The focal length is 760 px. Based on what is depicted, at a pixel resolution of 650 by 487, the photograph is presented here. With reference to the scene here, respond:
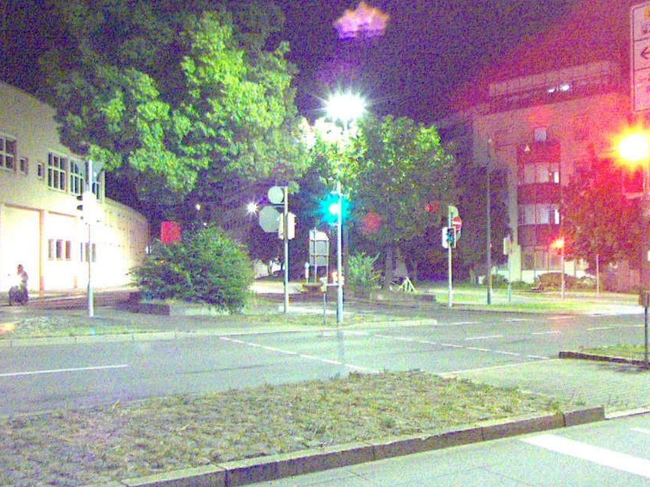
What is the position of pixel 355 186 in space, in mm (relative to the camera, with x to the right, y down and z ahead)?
(1477, -2824, 40257)

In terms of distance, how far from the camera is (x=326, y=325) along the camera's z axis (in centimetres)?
1838

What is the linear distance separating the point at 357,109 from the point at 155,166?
844 inches

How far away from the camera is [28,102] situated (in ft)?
148

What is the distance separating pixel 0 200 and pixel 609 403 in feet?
131

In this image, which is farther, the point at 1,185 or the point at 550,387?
the point at 1,185

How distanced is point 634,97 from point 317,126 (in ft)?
114

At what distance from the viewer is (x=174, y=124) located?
22.0 metres

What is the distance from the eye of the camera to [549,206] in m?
76.4

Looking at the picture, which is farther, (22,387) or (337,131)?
(337,131)

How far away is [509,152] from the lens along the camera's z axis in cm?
7430

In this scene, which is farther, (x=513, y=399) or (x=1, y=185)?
(x=1, y=185)

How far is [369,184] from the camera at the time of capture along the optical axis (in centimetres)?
4128

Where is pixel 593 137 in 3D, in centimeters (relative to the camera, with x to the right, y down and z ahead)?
(2252, -870, 6916)

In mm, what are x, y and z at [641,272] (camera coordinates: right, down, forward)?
(27688, 2557, 72332)

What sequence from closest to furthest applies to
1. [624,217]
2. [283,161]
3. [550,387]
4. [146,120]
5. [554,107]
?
1. [550,387]
2. [146,120]
3. [283,161]
4. [624,217]
5. [554,107]

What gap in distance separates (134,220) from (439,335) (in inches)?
2477

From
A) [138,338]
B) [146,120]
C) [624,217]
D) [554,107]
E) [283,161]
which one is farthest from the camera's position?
[554,107]

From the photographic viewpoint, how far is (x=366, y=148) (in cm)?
3923

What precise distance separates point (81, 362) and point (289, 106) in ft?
60.2

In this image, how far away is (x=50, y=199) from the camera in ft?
158

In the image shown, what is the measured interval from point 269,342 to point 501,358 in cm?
409

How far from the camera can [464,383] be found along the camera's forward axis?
8873 mm
